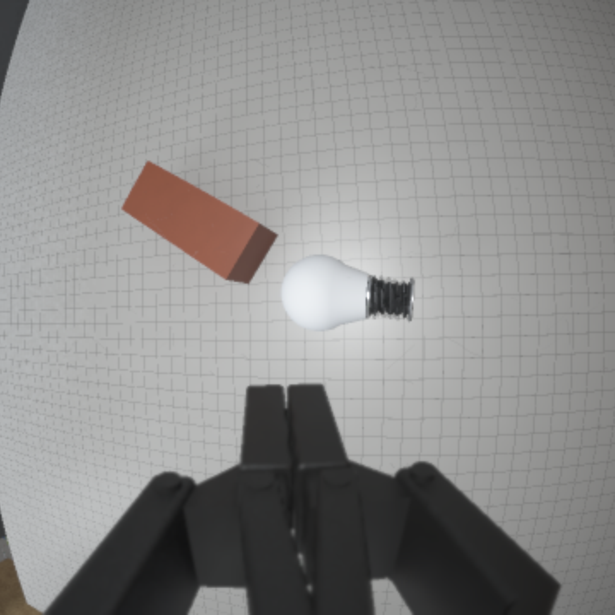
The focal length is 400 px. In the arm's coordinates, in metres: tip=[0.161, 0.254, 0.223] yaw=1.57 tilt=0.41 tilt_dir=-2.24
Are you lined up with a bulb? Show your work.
Bulb: pixel (340, 294)
Going straight down, the gripper lands at: (351, 361)
Error right in the image ≈ 0.000 m
Error up in the image ≈ 0.040 m
Image right, in the arm's axes = (cos(yaw), sin(yaw)) = (cos(1.57), sin(1.57)) = (0.001, 1.000)
Image up, in the arm's axes = (-sin(yaw), cos(yaw)) = (-1.000, 0.001)
Move = error right × image right + error up × image up = 0.000 × (0.001, 1.000) + 0.040 × (-1.000, 0.001) = (-0.040, 0.000) m
Target = tip + move = (0.161, 0.254) + (-0.040, 0.000) = (0.121, 0.254) m
Length of the move = √((-0.040)² + 0.000²) = 0.040 m
Lined up (within 0.02 m)? 0.040 ≥ 0.02, so no
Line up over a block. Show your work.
Block: pixel (199, 224)
Going straight down, the gripper lands at: (351, 361)
Error right in the image ≈ -0.085 m
Error up in the image ≈ 0.086 m
Image right, in the arm's axes = (cos(yaw), sin(yaw)) = (cos(1.57), sin(1.57)) = (0.001, 1.000)
Image up, in the arm's axes = (-sin(yaw), cos(yaw)) = (-1.000, 0.001)
Move = error right × image right + error up × image up = -0.085 × (0.001, 1.000) + 0.086 × (-1.000, 0.001) = (-0.086, -0.085) m
Target = tip + move = (0.161, 0.254) + (-0.086, -0.085) = (0.075, 0.169) m
Length of the move = √((-0.086)² + (-0.085)²) = 0.121 m
Lined up before moving (within 0.02 m)? 0.121 ≥ 0.02, so no
